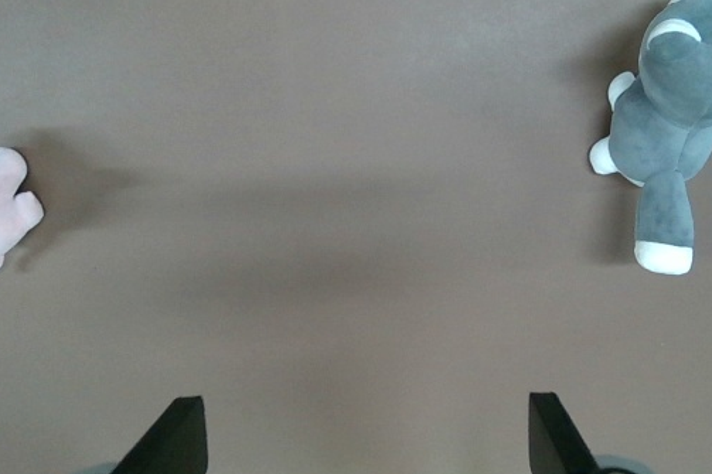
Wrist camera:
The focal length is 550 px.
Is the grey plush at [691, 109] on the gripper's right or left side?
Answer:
right
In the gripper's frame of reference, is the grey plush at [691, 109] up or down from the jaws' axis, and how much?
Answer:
up: 4.1 inches
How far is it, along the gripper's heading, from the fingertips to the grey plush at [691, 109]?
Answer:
12.8 inches
